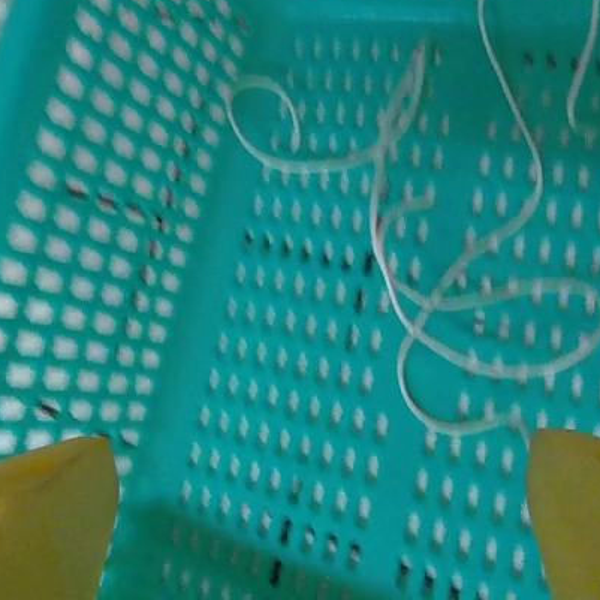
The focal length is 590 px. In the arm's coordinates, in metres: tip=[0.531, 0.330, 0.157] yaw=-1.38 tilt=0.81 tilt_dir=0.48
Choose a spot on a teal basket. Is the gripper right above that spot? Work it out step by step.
Teal basket: at (127, 181)
Going straight down, the gripper lands at: (422, 443)
Offset right in the picture ≈ -0.092 m
Offset up in the picture ≈ 0.093 m
Picture right, in the arm's axes = (cos(yaw), sin(yaw)) = (cos(-1.38), sin(-1.38)) = (0.190, -0.982)
Picture up, in the arm's axes = (-sin(yaw), cos(yaw)) = (0.982, 0.190)
Move = offset right * picture right + offset up * picture up = -0.092 * (0.190, -0.982) + 0.093 * (0.982, 0.190) = (0.074, 0.108) m
Target = tip + move = (0.531, 0.330) + (0.074, 0.108) = (0.605, 0.438) m
Length of the move = sqrt(0.074^2 + 0.108^2) = 0.131 m
Lined up (within 0.02 m)? 0.131 >= 0.02, so no
